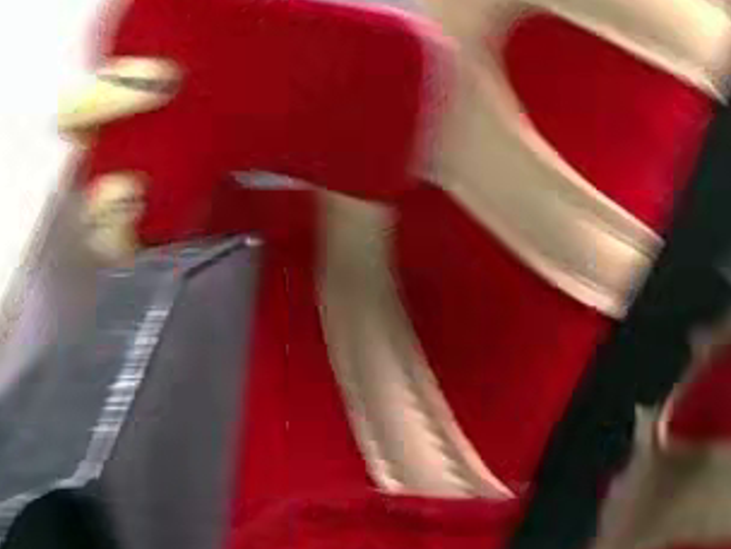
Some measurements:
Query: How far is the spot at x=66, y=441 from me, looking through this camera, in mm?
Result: About 64mm.
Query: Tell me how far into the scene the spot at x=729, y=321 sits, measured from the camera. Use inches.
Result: Close to 4.0in.
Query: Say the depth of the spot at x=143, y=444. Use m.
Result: Estimated at 0.068m.
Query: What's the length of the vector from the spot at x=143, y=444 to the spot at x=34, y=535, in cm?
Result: roughly 1.0cm
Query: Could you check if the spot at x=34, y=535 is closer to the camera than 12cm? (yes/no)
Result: yes
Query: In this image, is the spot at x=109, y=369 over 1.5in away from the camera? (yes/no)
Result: yes
